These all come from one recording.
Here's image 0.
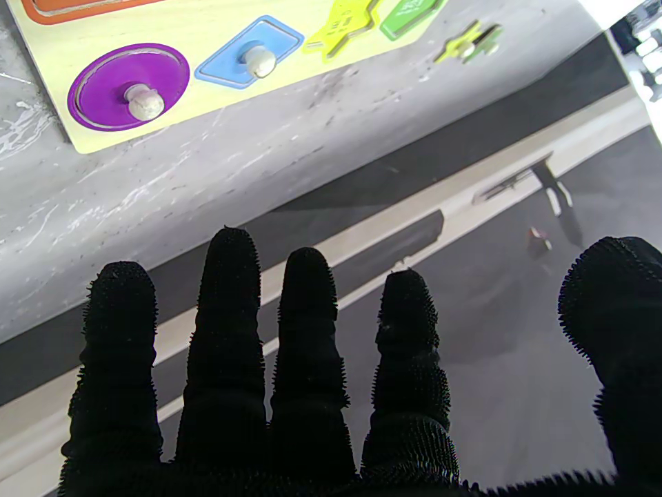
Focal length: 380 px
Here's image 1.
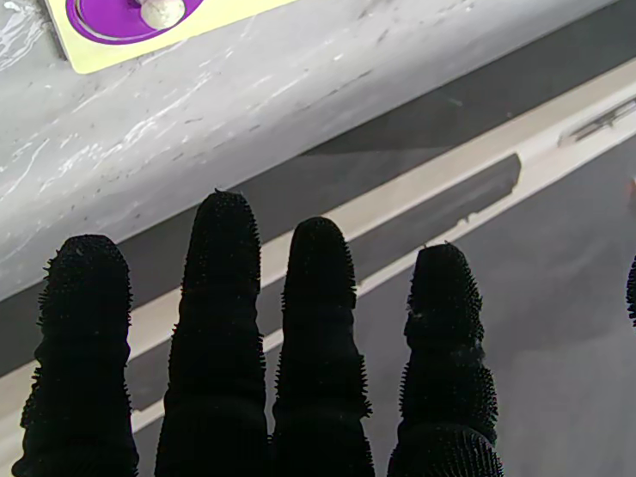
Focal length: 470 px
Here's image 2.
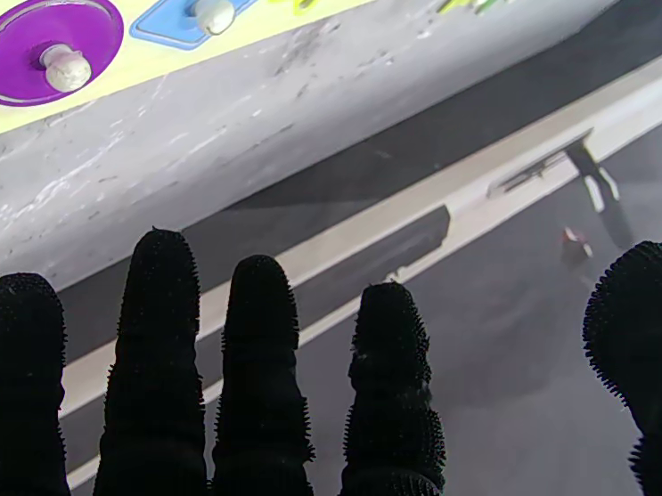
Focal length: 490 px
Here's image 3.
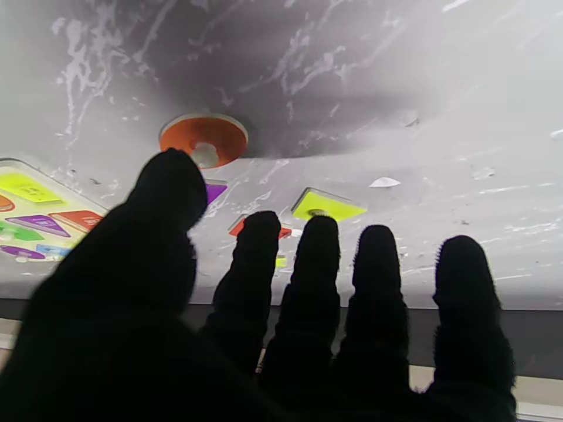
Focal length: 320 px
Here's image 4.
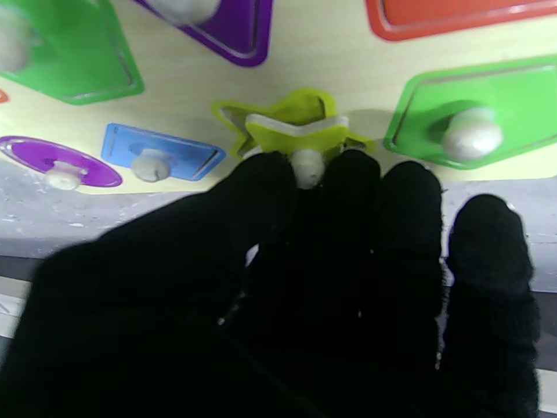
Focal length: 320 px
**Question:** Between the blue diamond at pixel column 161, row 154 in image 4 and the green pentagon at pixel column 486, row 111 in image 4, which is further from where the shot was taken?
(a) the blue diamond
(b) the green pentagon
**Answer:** (a) the blue diamond

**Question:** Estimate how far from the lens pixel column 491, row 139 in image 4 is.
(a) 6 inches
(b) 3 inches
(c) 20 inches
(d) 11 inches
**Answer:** (b) 3 inches

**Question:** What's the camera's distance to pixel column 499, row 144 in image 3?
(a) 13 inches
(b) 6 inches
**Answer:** (b) 6 inches

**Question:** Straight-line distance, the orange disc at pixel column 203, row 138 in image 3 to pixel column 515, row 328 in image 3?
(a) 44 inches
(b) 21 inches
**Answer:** (b) 21 inches

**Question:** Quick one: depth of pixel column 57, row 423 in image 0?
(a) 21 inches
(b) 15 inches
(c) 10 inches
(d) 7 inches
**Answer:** (b) 15 inches

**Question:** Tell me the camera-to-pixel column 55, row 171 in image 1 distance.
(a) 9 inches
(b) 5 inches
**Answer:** (a) 9 inches

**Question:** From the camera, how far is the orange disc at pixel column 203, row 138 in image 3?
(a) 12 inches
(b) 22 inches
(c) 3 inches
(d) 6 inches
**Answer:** (d) 6 inches

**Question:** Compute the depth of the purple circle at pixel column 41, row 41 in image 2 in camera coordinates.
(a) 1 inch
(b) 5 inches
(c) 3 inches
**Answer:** (b) 5 inches

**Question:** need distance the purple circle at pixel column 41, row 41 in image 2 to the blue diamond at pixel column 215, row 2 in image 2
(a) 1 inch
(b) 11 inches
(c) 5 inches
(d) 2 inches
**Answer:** (d) 2 inches

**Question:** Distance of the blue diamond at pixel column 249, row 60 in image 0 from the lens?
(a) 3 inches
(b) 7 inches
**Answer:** (b) 7 inches

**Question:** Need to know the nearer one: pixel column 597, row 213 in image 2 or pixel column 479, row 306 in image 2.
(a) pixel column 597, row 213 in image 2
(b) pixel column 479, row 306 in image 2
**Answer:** (b) pixel column 479, row 306 in image 2

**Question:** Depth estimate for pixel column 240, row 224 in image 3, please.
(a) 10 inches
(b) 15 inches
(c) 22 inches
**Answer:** (a) 10 inches

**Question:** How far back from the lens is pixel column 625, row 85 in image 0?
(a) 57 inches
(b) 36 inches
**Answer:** (b) 36 inches

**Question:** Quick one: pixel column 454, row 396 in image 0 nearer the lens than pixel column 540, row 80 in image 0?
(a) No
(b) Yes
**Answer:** (b) Yes

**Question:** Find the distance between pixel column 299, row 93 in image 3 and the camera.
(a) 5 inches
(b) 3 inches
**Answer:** (a) 5 inches

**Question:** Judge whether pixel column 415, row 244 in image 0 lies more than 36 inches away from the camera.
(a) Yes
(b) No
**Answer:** (b) No

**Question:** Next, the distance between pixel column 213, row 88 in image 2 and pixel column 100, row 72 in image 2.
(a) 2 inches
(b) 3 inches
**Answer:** (b) 3 inches

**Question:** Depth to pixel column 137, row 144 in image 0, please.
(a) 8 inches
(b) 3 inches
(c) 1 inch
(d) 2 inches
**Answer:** (a) 8 inches

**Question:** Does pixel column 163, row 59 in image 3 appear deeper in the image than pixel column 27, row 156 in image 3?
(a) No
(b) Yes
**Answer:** (a) No

